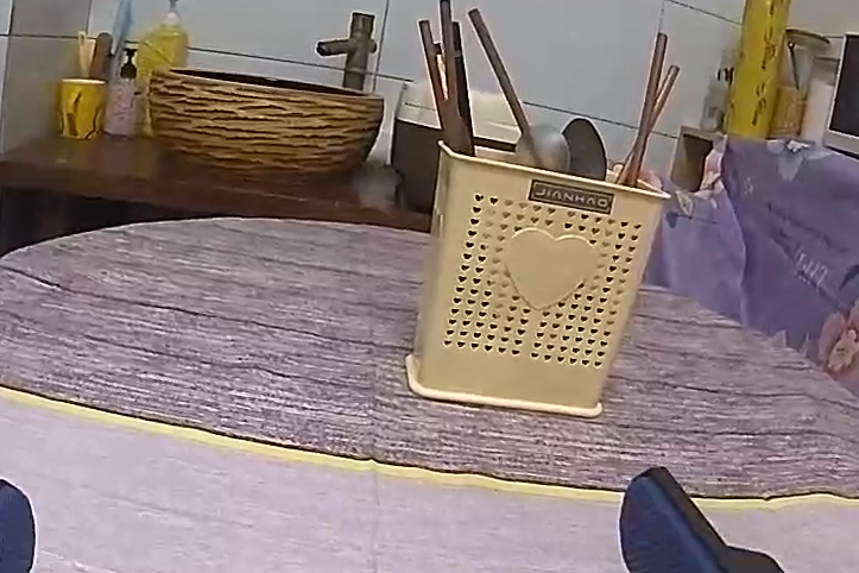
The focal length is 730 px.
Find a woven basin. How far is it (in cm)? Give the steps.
Position in the image: (218, 119)
Endpoints: (148, 109), (373, 141)
Apparent size = √((373 − 148)² + (141 − 109)²) = 227 px
Physical size ≈ 34.6 cm
Distance = focal length × physical size / apparent size = 730 × 34.6 / 227 = 111.3 cm
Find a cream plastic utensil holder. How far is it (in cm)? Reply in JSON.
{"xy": [535, 270], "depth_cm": 42.6}
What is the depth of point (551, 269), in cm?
42.5
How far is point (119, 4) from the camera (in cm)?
133.1
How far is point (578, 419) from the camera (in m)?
0.449
